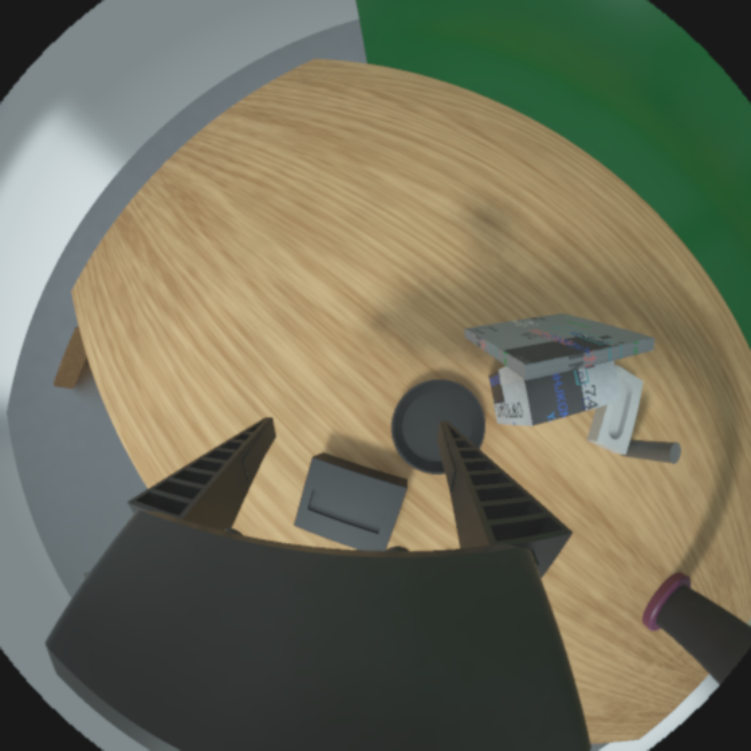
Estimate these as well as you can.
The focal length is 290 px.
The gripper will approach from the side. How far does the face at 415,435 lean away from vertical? ~90 deg.
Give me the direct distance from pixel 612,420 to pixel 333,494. ~0.26 m.
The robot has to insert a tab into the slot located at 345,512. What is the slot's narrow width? ~0.02 m.
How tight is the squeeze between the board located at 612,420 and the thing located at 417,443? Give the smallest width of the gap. ~0.11 m.
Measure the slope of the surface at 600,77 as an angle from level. ~90 deg.
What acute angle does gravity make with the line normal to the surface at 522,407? ~89 deg.
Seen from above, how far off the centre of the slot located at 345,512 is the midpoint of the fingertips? ~0.07 m.
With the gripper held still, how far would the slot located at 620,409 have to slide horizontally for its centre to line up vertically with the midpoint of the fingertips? ~0.23 m.
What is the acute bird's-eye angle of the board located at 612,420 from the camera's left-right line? ~67 deg.
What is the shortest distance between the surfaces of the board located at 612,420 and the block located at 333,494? ~0.17 m.
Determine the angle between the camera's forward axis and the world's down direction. ~10 deg.
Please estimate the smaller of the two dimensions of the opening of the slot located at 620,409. ~0.02 m.
